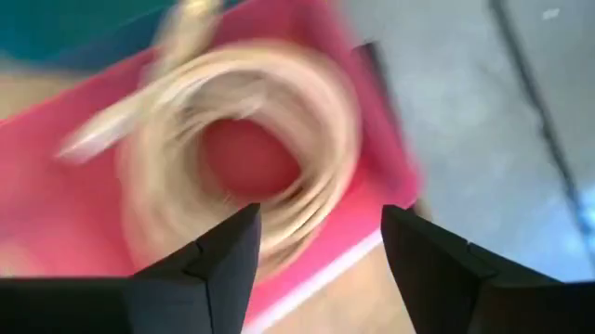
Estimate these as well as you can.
side offset the coil seen at column 242, row 148: left by 5.3 cm
end effector to the coil seen at column 242, row 148 axial: 12.6 cm
